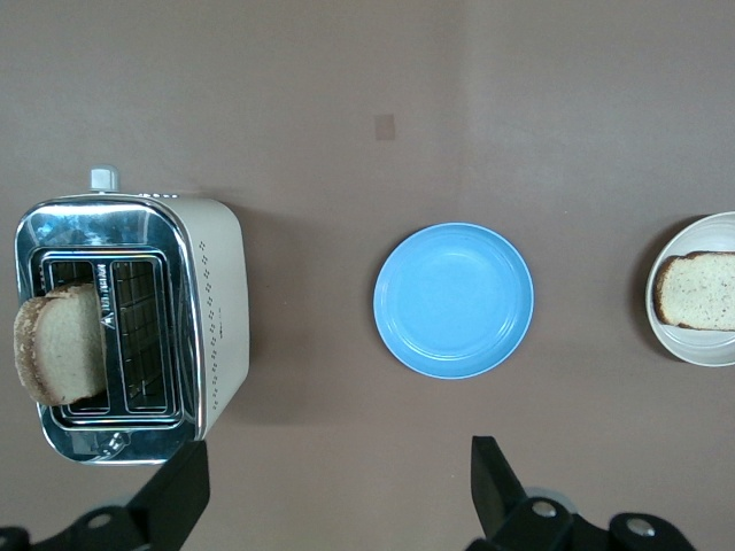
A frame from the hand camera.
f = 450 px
depth check: the toaster seen at [213, 310] vs the plate seen at [687, 348], which is farther
[1] the toaster
[2] the plate

[2] the plate

Find the distance between the point at [516, 115] and the camera.
[1] 346 millimeters
[2] 534 millimeters

[2] 534 millimeters

How far from the point at [98, 528] is the plate seen at [687, 348]?
[1] 1385 millimeters
[2] 669 millimeters

[2] 669 millimeters

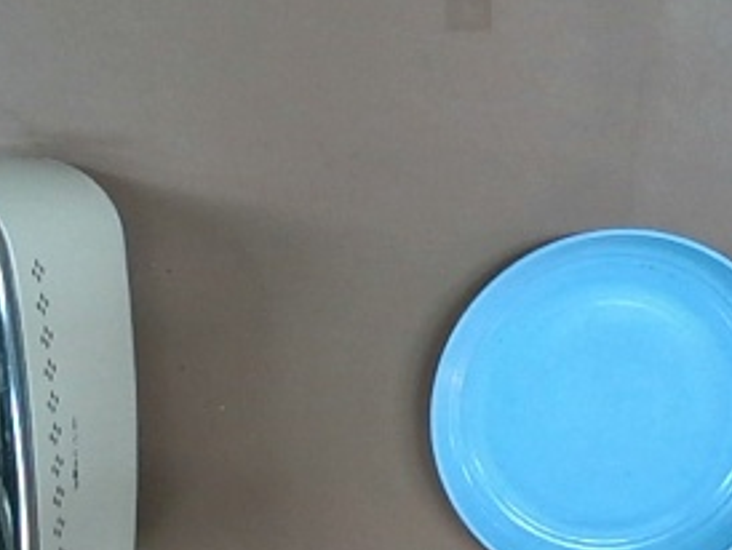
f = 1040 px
Find the distance between the point at [337, 145] and the camera.
[1] 317 millimeters
[2] 183 millimeters
[3] 550 millimeters
[4] 954 millimeters

[3] 550 millimeters

How far from the point at [233, 415] is the point at [511, 84]?
[1] 887 millimeters
[2] 230 millimeters
[3] 452 millimeters

[2] 230 millimeters

